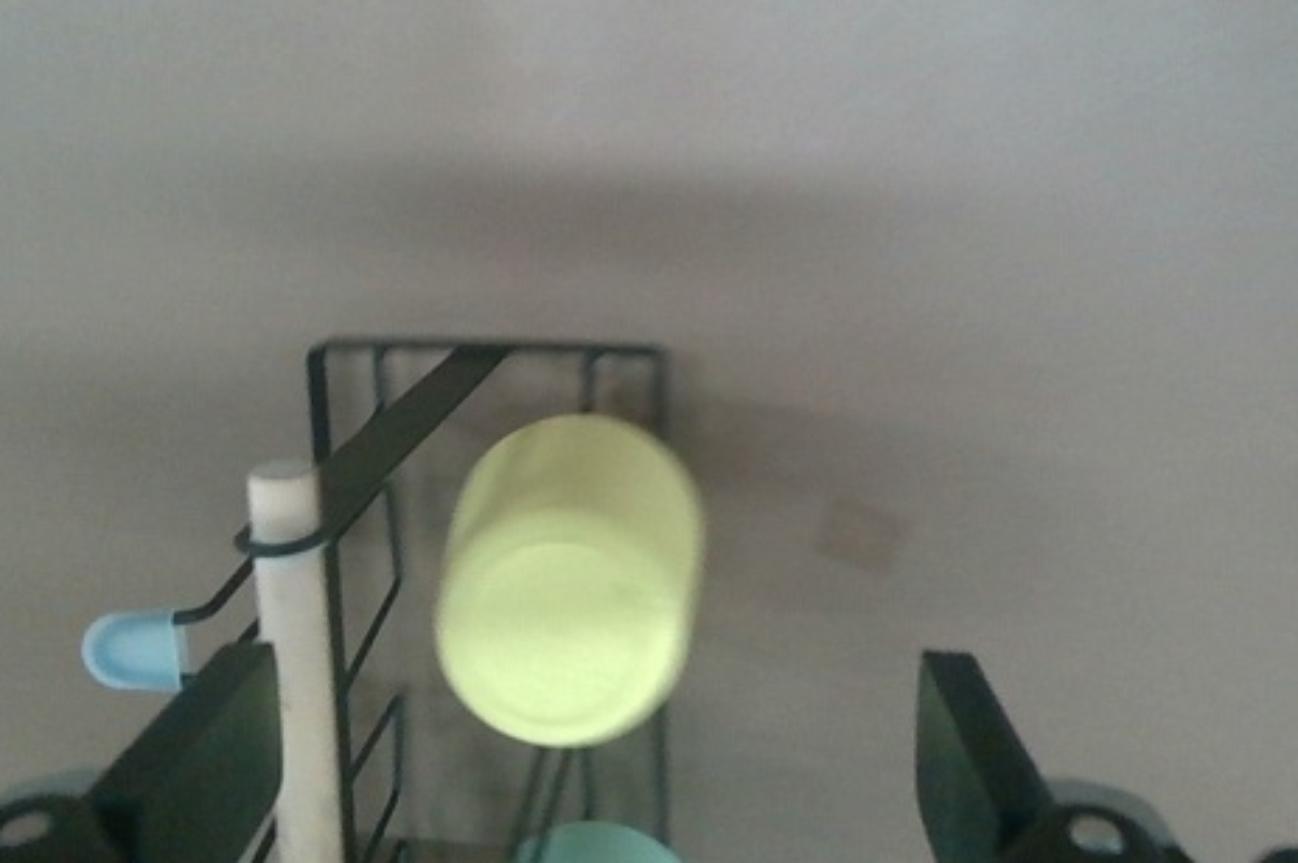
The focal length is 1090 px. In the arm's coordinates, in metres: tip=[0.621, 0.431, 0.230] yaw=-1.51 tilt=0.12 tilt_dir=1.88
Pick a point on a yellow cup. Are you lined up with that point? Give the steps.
Yellow cup: at (578, 528)
Where the gripper would land: (718, 356)
Error right in the image ~ -0.024 m
Error up in the image ~ -0.013 m
Image right, in the arm's axes = (cos(yaw), sin(yaw)) = (cos(-1.51), sin(-1.51)) = (0.061, -0.998)
Image up, in the arm's axes = (-sin(yaw), cos(yaw)) = (0.998, 0.061)
Move = error right * image right + error up * image up = -0.024 * (0.061, -0.998) + (-0.013) * (0.998, 0.061) = (-0.014, 0.023) m
Target = tip + move = (0.621, 0.431) + (-0.014, 0.023) = (0.607, 0.454) m
Distance to move = sqrt((-0.014)**2 + 0.023**2) = 0.027 m
Lined up (within 0.02 m)? 0.027 >= 0.02, so no
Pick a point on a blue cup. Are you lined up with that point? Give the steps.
Blue cup: at (135, 648)
Where the gripper would land: (718, 356)
Error right in the image ~ -0.130 m
Error up in the image ~ -0.040 m
Image right, in the arm's axes = (cos(yaw), sin(yaw)) = (cos(-1.51), sin(-1.51)) = (0.061, -0.998)
Image up, in the arm's axes = (-sin(yaw), cos(yaw)) = (0.998, 0.061)
Move = error right * image right + error up * image up = -0.130 * (0.061, -0.998) + (-0.040) * (0.998, 0.061) = (-0.048, 0.127) m
Target = tip + move = (0.621, 0.431) + (-0.048, 0.127) = (0.573, 0.558) m
Distance to move = sqrt((-0.048)**2 + 0.127**2) = 0.136 m
Lined up (within 0.02 m)? 0.136 >= 0.02, so no
